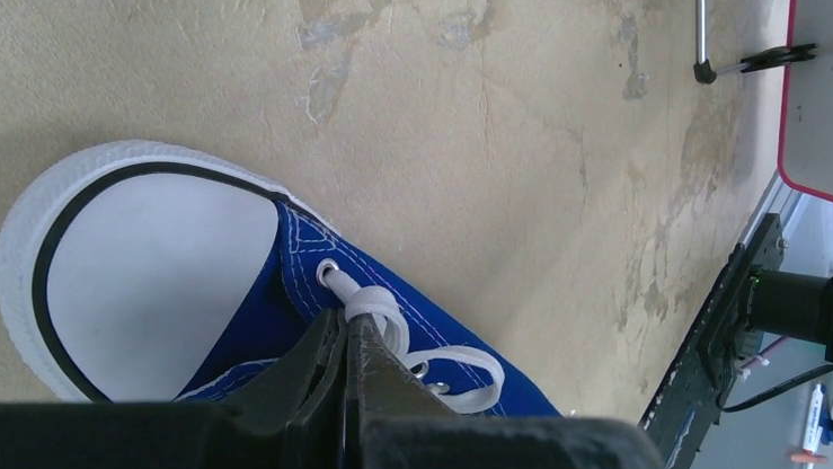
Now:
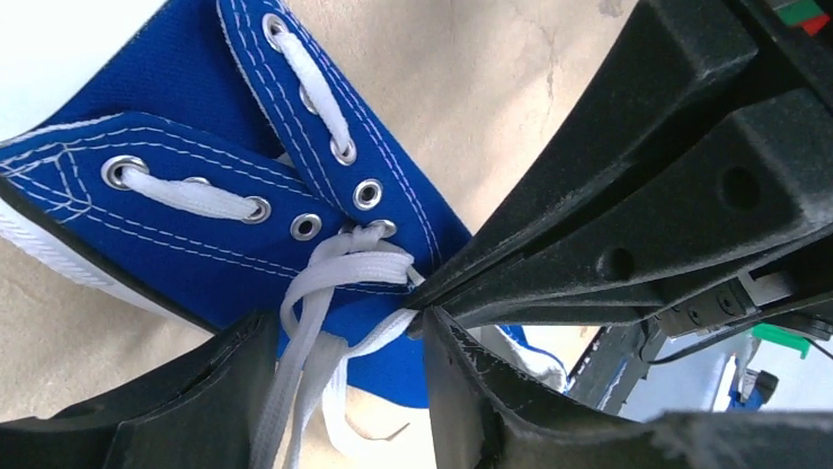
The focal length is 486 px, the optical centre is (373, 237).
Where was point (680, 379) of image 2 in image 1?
[758, 416]
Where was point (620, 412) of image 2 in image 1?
[694, 461]
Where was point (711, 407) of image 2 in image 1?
[802, 439]
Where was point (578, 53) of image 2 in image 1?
[607, 140]
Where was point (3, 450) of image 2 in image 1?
on the gripper
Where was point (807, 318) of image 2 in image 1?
out of view
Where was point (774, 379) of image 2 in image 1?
out of view
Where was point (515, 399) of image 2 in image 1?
on the gripper
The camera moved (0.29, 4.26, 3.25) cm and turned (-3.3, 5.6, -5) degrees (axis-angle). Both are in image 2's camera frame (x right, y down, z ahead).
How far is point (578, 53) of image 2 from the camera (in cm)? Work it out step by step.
Same point in image 1: (607, 140)
Lens distortion: small
Corrected for the turn = (607, 140) rotated by (3.3, -5.6, 5) degrees = (562, 133)
Disparity in y = 133 - 53 = 80 px
Pixels from centre = 133 - 237 = -104 px
Depth = (focal length * move down - pixels from centre * move ahead) / disparity = (486 * 4.26 - (-104) * 3.25) / 80 = (2070.36 - (-338)) / 80 = 2408.36 / 80 = 30.1 cm
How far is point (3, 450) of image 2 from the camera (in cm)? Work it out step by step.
Same point in image 1: it moves with the camera, so can't triangulate
Depth ≈ 4.2 cm
